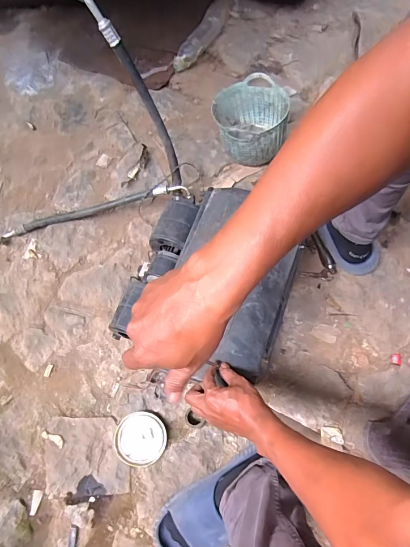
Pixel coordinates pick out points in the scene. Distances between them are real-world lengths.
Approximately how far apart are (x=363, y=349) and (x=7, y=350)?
0.815 metres

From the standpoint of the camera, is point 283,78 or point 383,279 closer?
point 383,279

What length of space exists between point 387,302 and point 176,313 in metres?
0.646

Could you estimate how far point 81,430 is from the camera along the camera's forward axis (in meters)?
0.711

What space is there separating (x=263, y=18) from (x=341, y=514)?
4.262 ft

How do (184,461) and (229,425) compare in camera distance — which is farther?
(184,461)

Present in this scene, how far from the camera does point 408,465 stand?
537 millimetres

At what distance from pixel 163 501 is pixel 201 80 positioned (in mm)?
1102

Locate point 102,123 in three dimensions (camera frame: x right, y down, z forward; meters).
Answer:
(-0.291, -0.427, 1.024)

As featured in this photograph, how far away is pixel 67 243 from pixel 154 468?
571 mm

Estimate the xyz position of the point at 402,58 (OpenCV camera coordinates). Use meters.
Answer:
(0.124, -0.134, 0.216)

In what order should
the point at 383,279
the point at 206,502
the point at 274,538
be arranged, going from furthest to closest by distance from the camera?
the point at 383,279, the point at 206,502, the point at 274,538

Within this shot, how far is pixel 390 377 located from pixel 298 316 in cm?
23.0

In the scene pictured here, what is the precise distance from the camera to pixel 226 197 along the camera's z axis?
71.6cm

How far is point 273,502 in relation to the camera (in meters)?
0.469

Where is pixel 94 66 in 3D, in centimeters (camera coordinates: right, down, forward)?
(-33.8, -63.5, 111.3)

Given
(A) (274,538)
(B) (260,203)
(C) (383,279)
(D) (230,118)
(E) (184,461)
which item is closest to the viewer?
(B) (260,203)

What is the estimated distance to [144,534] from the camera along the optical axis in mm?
641

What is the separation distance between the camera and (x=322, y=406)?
68.8cm

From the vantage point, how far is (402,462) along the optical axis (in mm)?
548

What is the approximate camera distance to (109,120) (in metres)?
1.023

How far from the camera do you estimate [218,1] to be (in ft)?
3.734
